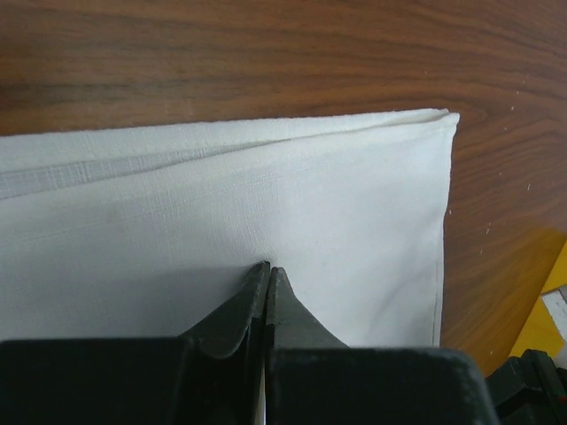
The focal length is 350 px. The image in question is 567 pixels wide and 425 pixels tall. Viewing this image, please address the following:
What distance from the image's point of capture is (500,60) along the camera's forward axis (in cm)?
25.7

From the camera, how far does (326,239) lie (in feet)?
0.567

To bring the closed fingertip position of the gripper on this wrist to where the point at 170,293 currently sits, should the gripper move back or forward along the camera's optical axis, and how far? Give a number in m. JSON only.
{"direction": "back", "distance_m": 0.022}

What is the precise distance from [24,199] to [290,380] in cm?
9.7

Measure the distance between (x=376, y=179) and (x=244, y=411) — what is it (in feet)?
0.477

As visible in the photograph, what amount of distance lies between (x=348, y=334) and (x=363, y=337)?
17mm

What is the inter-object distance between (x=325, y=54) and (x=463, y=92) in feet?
0.432

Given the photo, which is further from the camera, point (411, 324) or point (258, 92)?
point (411, 324)

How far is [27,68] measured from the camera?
0.291 feet

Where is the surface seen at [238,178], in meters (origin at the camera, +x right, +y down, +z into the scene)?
(-0.020, -0.014, 0.135)

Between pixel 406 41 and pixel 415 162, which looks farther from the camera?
pixel 415 162

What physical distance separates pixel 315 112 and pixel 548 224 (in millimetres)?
433

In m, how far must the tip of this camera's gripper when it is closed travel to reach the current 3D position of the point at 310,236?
0.029

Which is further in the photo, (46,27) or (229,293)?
(229,293)

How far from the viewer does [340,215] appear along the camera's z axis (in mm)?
176

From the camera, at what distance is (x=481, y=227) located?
300 millimetres

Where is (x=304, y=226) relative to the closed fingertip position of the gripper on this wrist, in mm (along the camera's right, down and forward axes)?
(15, -19, 14)

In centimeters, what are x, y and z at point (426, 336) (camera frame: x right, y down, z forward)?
(10.7, 9.5, 26.7)

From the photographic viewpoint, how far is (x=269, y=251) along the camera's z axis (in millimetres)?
152

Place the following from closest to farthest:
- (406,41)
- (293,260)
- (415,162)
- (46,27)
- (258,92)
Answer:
(46,27) → (258,92) → (293,260) → (406,41) → (415,162)

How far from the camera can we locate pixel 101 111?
10.1 cm

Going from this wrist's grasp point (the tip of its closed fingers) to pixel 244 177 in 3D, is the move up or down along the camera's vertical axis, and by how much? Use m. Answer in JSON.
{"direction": "up", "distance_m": 0.039}

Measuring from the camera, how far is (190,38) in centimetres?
11.3

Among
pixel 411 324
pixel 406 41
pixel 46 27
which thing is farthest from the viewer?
pixel 411 324

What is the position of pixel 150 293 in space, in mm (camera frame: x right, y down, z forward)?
(-49, 28, 122)

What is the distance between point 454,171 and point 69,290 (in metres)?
0.241

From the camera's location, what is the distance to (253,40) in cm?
12.7
